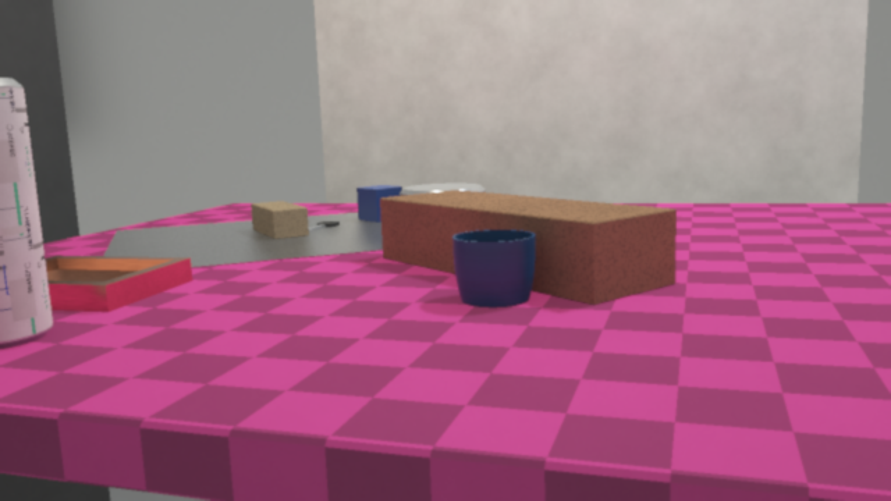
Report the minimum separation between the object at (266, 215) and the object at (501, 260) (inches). 11.4
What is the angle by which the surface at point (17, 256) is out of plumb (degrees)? 0
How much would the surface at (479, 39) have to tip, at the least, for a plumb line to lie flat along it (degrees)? 0
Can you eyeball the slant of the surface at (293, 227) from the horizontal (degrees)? 90
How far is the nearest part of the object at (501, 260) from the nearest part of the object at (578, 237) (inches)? 0.2
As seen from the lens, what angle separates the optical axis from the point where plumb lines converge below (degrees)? 80
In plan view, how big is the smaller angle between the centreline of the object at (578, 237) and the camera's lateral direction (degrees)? 52
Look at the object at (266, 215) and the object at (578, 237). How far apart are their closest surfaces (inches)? 5.8
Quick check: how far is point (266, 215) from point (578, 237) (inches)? 14.9
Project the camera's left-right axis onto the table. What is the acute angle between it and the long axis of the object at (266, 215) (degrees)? 61
